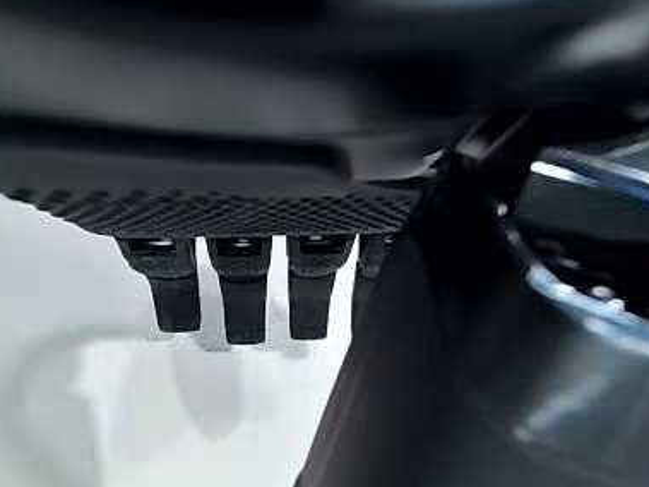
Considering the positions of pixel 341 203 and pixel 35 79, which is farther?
pixel 341 203

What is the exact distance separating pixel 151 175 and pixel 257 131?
0.057 feet

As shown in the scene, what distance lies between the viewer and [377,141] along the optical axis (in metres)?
0.065

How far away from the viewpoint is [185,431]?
20.4 cm

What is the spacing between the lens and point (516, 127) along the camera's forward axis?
6.3cm

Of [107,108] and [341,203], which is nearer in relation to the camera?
[107,108]

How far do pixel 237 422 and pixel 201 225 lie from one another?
0.151 metres

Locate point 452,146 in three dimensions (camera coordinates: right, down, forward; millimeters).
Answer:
(16, -12, 67)

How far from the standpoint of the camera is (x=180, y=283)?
0.141 metres

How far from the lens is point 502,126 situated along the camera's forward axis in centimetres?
6.4

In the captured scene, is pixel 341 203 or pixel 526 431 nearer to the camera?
pixel 526 431

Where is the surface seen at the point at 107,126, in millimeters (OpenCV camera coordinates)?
(-26, -14, 61)

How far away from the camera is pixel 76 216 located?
0.271 ft

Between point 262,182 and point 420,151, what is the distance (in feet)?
0.071

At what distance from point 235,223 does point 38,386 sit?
0.128 meters

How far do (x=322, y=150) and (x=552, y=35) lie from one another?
27 millimetres

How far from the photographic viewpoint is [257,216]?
0.089 m

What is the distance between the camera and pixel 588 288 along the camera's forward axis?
0.060 m

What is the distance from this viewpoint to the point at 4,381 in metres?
0.165

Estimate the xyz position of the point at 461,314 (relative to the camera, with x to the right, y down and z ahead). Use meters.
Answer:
(0.016, 0.009, 0.063)

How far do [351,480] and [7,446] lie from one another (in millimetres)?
146
